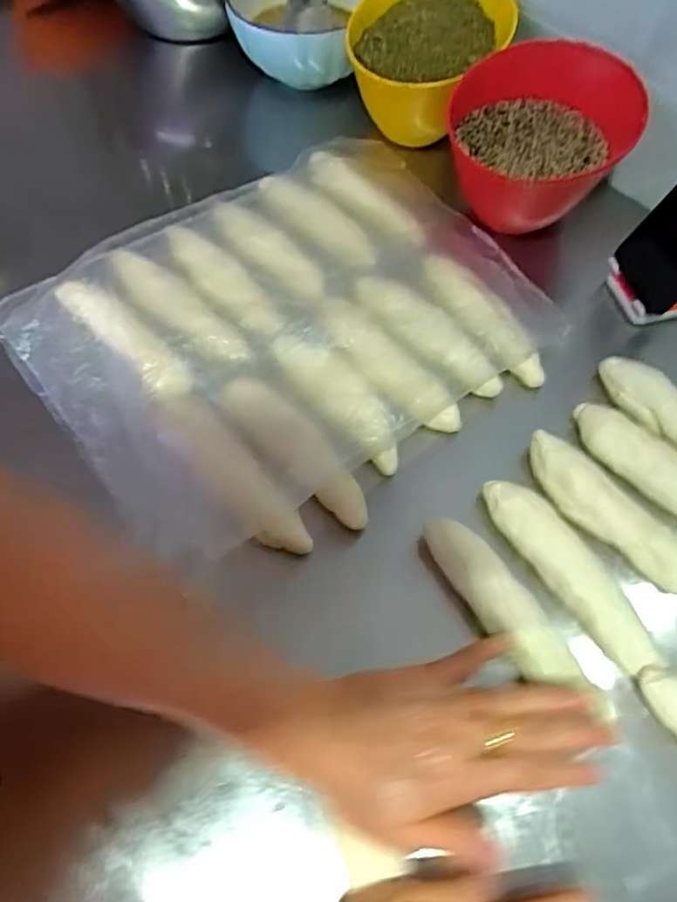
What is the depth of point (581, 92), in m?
0.529
